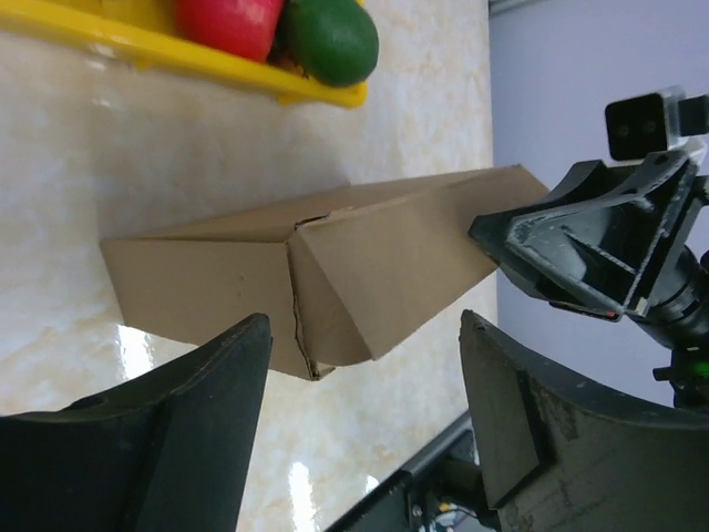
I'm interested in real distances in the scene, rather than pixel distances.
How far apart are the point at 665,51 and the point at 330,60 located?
0.625 metres

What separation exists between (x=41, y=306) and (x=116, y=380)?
6.9 centimetres

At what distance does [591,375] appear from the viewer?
2.571 ft

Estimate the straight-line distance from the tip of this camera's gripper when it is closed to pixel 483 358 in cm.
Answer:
4.7

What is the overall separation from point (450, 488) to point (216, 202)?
20.05 inches

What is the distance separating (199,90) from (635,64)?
0.687 meters

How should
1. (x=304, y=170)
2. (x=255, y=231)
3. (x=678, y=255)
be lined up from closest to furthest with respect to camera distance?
(x=255, y=231) → (x=678, y=255) → (x=304, y=170)

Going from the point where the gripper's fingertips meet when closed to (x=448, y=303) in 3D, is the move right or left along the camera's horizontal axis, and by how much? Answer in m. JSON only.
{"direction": "right", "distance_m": 0.042}

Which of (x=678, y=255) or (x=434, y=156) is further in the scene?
(x=434, y=156)

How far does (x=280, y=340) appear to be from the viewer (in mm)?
192

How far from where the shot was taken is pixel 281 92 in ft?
1.195

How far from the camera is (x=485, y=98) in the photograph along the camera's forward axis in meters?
0.755

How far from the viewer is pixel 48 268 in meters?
0.259

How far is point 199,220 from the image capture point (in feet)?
1.105

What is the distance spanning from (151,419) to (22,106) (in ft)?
0.884

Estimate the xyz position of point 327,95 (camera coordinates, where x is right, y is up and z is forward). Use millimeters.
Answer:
(-27, 140, 355)

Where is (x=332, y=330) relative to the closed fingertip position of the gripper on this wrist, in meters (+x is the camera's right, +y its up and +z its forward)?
(-0.012, -0.006, 0.022)

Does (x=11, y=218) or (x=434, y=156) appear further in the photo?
(x=434, y=156)

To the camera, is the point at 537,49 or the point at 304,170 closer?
the point at 304,170

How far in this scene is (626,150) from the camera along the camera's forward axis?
11.78 inches

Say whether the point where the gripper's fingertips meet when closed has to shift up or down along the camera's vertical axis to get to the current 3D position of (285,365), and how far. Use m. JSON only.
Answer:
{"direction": "down", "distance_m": 0.025}

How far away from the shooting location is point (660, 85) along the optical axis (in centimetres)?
66.5

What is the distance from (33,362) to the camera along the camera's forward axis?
25.5cm

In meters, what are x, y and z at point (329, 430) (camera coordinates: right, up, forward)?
(-0.033, -0.174, 0.460)

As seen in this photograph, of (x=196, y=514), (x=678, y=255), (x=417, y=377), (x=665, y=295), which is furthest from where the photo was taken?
(x=417, y=377)

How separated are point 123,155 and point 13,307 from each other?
11.5 cm

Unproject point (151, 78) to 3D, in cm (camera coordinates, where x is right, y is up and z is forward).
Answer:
(-14.8, 13.4, 30.4)
